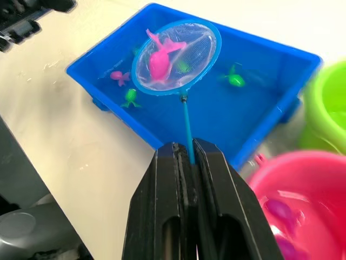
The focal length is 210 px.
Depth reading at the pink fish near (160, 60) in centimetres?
17.8

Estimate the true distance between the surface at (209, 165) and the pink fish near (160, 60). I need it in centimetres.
13.2

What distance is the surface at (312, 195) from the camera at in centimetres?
19.7

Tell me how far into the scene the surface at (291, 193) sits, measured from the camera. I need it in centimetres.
20.4

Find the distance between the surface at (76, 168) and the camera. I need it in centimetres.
31.4

